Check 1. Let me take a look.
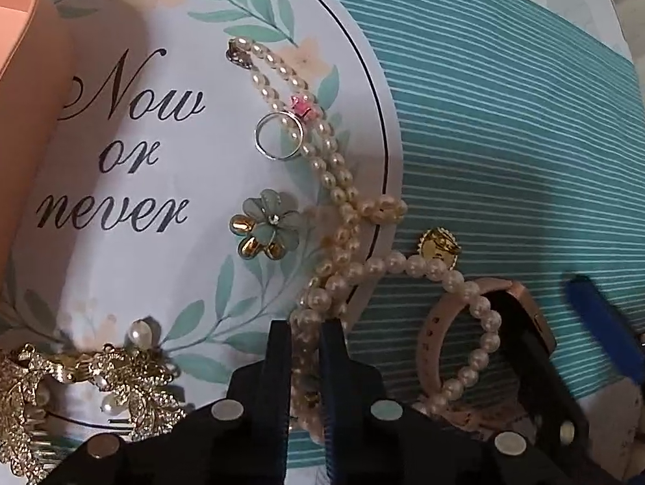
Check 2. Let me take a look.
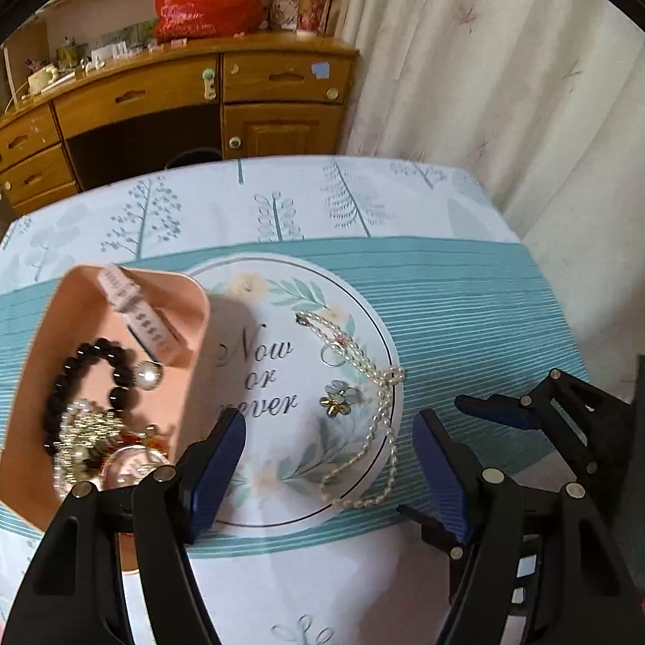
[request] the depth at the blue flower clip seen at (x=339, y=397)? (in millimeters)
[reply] 197 mm
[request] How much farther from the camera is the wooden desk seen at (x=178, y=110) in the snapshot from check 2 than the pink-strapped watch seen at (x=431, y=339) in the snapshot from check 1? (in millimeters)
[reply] 436 mm
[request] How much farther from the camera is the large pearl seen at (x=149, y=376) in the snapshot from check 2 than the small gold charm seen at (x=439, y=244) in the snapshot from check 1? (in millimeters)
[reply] 32 mm
